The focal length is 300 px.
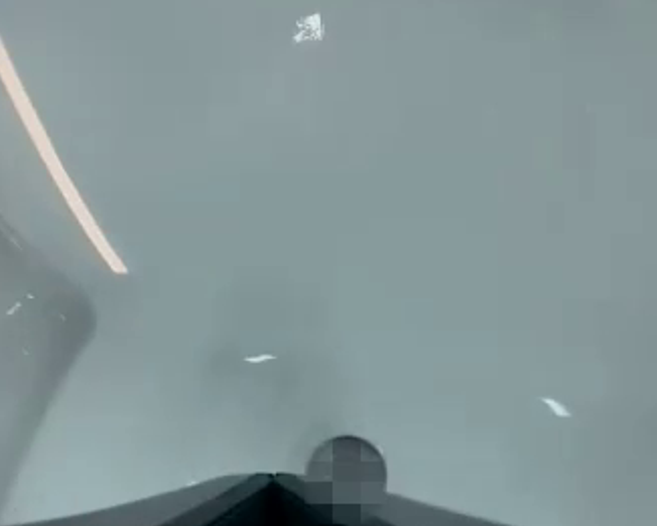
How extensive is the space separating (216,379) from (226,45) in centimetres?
29.6

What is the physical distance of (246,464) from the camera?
0.25m

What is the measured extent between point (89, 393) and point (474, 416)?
0.49 m

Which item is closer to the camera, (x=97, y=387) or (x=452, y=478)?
(x=452, y=478)

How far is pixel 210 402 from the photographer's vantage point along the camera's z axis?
11.20 inches

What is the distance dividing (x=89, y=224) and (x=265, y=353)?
25.7 cm

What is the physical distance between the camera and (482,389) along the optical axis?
9.79 inches

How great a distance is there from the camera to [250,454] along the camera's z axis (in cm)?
25.4

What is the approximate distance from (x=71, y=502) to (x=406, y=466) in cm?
44.5

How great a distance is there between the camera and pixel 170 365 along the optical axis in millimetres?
309

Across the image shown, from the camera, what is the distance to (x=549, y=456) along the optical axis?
22.7cm

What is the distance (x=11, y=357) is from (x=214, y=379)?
42.2 centimetres

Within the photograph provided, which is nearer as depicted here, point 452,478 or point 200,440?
point 452,478

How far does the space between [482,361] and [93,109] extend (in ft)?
1.34

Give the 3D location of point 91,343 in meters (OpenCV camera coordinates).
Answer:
(-0.378, 0.116, 0.386)

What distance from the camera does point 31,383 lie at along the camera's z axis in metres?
0.34

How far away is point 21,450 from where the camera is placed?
0.28 metres

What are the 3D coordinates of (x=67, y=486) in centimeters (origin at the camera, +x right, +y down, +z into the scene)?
(-35.9, 30.0, 25.3)

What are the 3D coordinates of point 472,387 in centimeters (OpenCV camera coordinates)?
(13.2, 10.5, 24.9)

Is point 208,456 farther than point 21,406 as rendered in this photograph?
No

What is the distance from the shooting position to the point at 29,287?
1.221 feet
